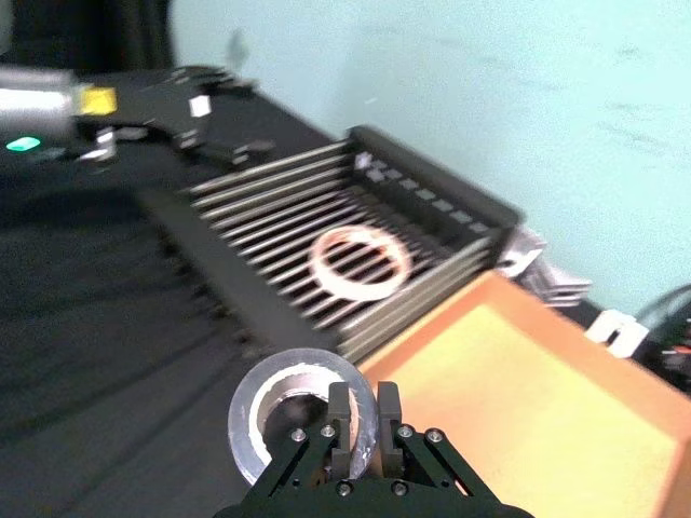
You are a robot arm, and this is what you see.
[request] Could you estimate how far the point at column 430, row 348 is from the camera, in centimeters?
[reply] 36.6
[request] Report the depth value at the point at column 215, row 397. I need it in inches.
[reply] 12.1
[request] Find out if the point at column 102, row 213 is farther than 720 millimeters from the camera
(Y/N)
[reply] N
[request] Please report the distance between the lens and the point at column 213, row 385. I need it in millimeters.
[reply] 314
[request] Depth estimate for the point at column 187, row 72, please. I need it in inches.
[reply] 15.1
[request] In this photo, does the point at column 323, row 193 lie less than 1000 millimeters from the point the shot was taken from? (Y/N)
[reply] Y
